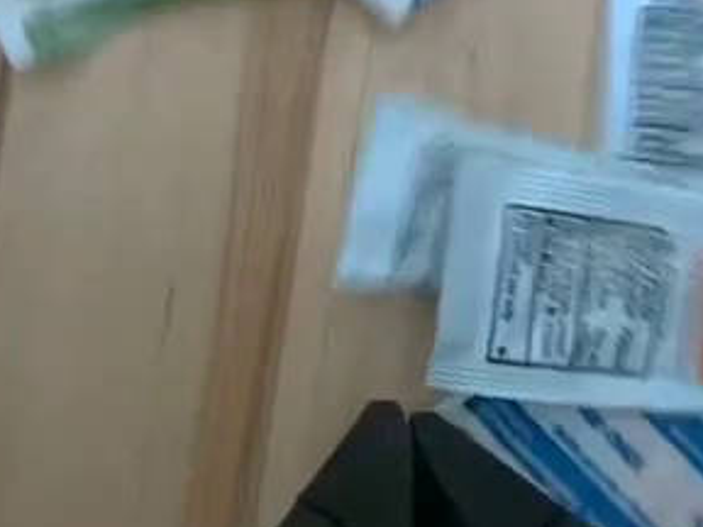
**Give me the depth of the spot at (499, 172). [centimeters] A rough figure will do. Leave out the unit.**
12

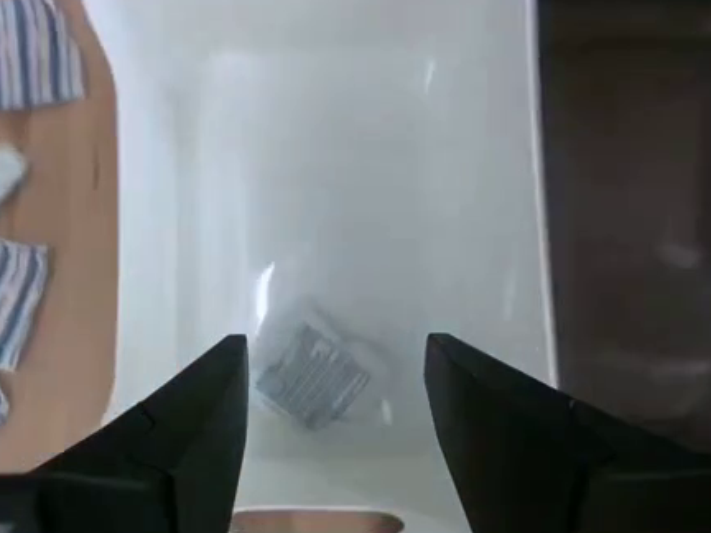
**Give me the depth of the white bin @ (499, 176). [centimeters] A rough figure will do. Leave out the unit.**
23

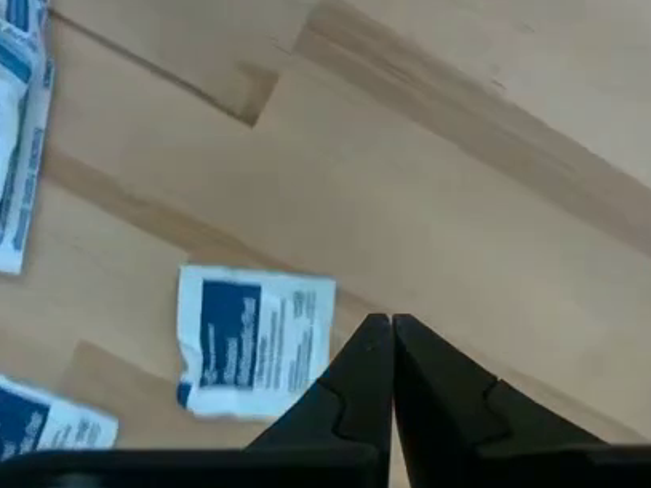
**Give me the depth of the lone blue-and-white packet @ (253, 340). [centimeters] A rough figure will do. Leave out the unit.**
17

